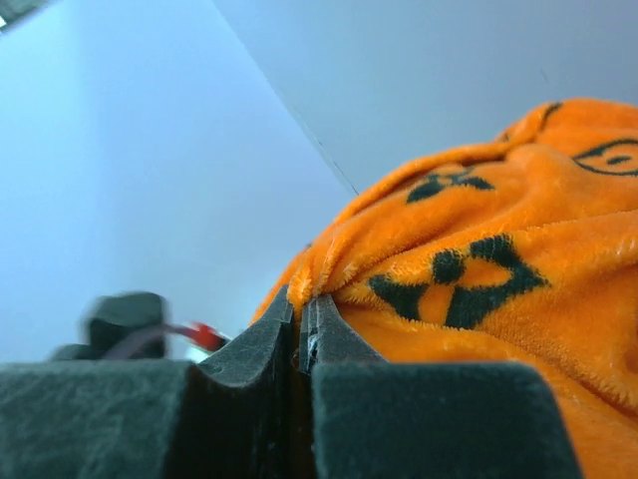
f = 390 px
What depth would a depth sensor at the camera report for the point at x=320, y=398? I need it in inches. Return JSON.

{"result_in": 1.3}

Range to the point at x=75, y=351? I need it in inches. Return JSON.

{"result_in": 15.6}

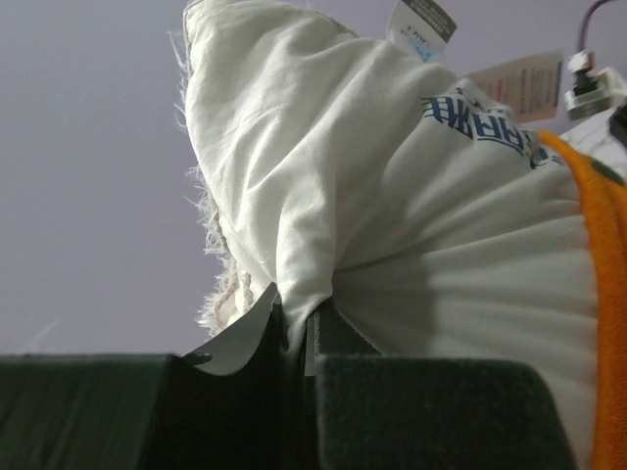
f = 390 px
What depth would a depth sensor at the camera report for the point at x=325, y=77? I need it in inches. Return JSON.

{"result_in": 6.8}

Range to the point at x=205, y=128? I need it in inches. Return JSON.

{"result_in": 6.5}

